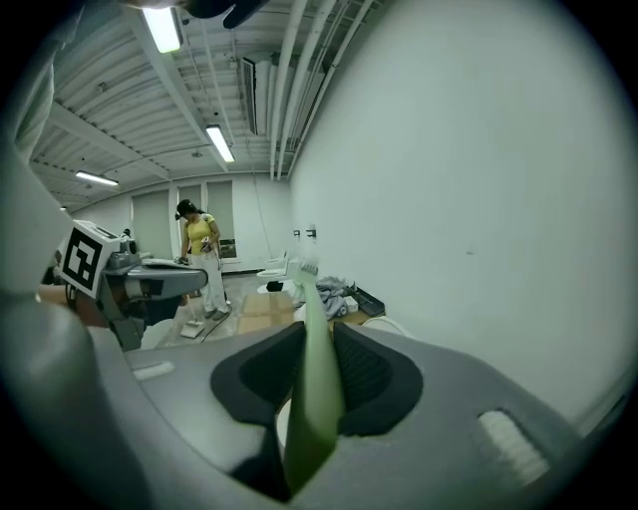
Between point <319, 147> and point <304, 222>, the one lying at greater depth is point <304, 222>.
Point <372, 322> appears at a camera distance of 0.51 m.
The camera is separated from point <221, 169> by 2.86 m.
